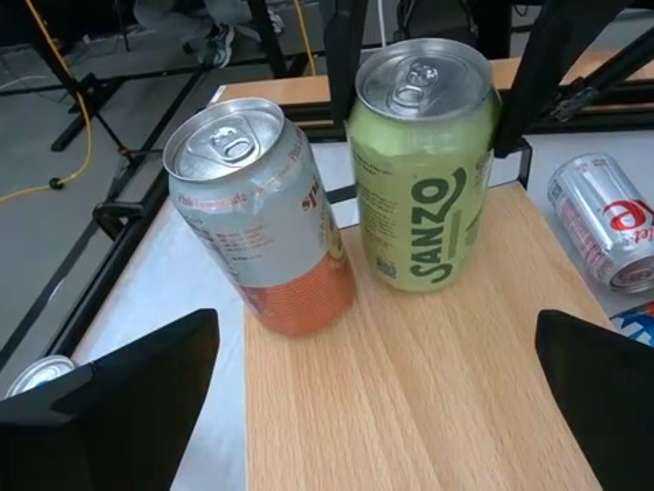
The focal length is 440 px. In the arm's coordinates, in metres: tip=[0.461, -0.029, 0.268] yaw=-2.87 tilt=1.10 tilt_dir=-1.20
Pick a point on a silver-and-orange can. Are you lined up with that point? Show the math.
Silver-and-orange can: at (263, 220)
Spot straight below the gripper: (413, 473)
Error right in the image ≈ -0.045 m
Error up in the image ≈ 0.073 m
Image right, in the arm's axes = (cos(yaw), sin(yaw)) = (cos(-2.87), sin(-2.87)) = (-0.963, -0.268)
Image up, in the arm's axes = (-sin(yaw), cos(yaw)) = (0.268, -0.963)
Move = error right × image right + error up × image up = -0.045 × (-0.963, -0.268) + 0.073 × (0.268, -0.963) = (0.063, -0.058) m
Target = tip + move = (0.461, -0.029) + (0.063, -0.058) = (0.524, -0.087) m
Length of the move = √(0.063² + (-0.058)²) = 0.086 m
Lined up (within 0.02 m)? 0.086 ≥ 0.02, so no
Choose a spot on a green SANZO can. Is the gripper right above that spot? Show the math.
Green SANZO can: at (418, 164)
Spot straight below the gripper: (413, 473)
Error right in the image ≈ 0.021 m
Error up in the image ≈ 0.088 m
Image right, in the arm's axes = (cos(yaw), sin(yaw)) = (cos(-2.87), sin(-2.87)) = (-0.963, -0.268)
Image up, in the arm's axes = (-sin(yaw), cos(yaw)) = (0.268, -0.963)
Move = error right × image right + error up × image up = 0.021 × (-0.963, -0.268) + 0.088 × (0.268, -0.963) = (0.003, -0.090) m
Target = tip + move = (0.461, -0.029) + (0.003, -0.090) = (0.464, -0.119) m
Length of the move = √(0.003² + (-0.090)²) = 0.090 m
Lined up (within 0.02 m)? 0.090 ≥ 0.02, so no
